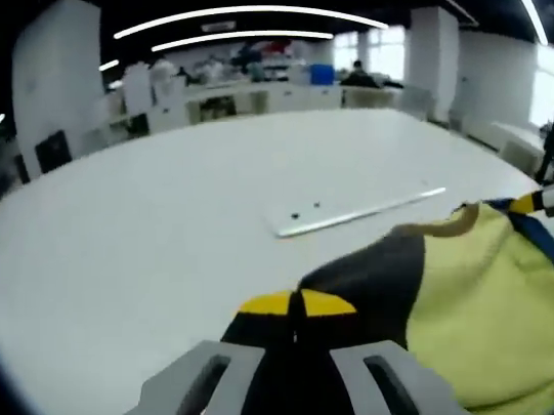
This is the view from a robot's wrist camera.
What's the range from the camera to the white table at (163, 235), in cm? 23.1 centimetres.
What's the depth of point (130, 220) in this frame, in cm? 25.6 centimetres.
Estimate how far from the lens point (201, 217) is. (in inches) 10.1 inches.
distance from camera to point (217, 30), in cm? 415.9 centimetres.
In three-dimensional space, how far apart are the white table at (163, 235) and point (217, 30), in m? 6.270 metres.
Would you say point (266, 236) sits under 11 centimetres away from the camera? No.
